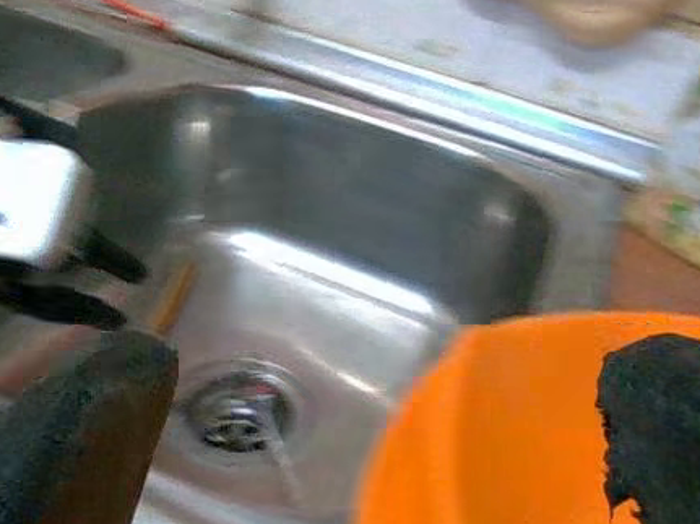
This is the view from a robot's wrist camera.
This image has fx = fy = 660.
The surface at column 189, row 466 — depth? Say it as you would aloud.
forty-three centimetres
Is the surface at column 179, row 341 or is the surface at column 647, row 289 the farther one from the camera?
the surface at column 179, row 341
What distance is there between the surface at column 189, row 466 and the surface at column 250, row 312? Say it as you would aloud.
fifteen centimetres
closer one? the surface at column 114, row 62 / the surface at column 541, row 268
the surface at column 541, row 268
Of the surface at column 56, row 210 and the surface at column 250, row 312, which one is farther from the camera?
the surface at column 250, row 312
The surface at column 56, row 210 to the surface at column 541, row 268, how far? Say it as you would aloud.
twenty-eight centimetres
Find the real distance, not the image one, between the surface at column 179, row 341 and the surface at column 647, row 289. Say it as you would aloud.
thirty-four centimetres
